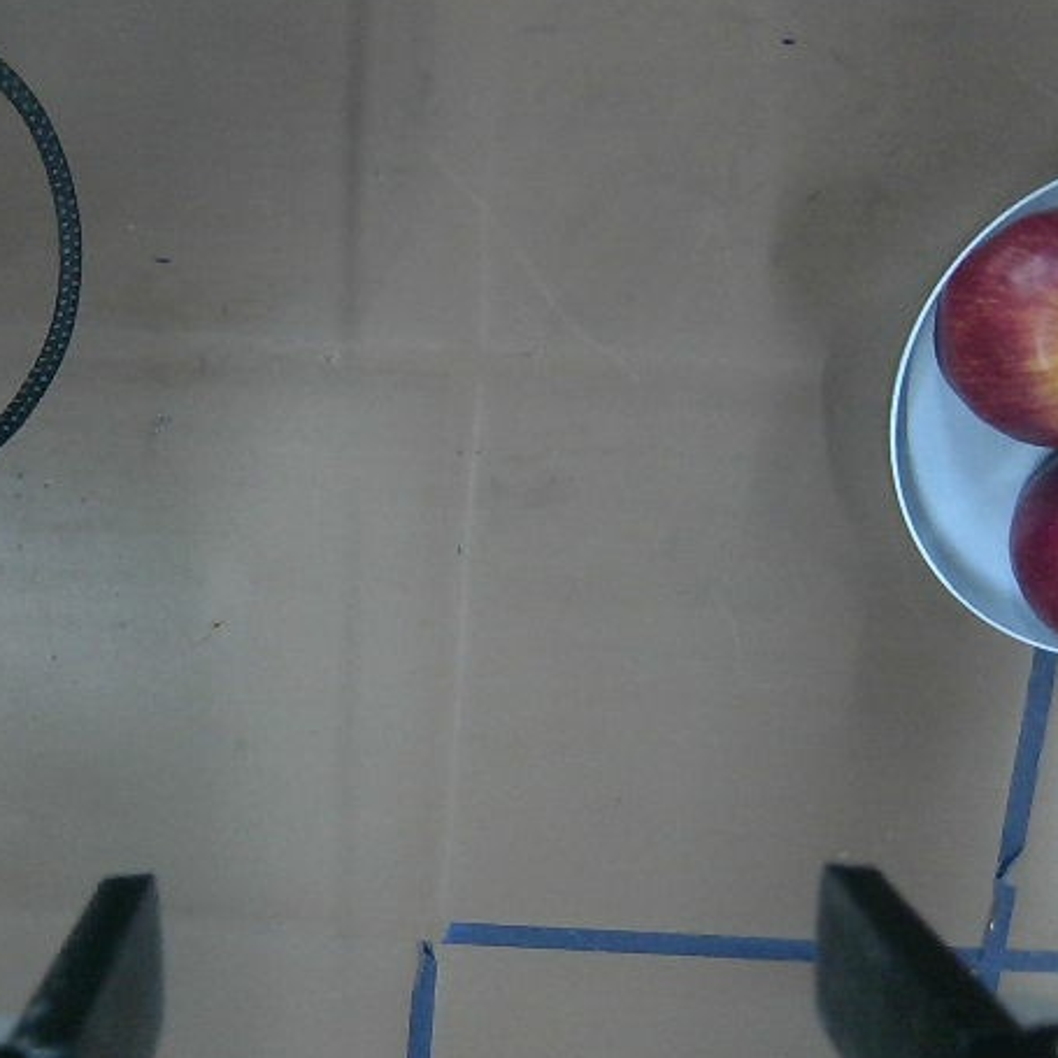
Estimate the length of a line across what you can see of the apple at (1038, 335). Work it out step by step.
Physical size ≈ 7.4 cm
Edges: (1038, 212), (1038, 442)
Size in pixels = 442 - 212 = 230 px
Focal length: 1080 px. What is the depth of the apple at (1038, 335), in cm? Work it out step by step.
Depth = focal length * physical size / size in pixels = 1080 * 7.4 / 230 = 34.7 cm
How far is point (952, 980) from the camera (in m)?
0.114
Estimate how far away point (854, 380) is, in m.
0.404
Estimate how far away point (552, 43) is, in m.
0.383
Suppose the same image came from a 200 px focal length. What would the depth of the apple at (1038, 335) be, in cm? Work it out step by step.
Depth = focal length * physical size / size in pixels = 200 * 7.4 / 230 = 6.4 cm
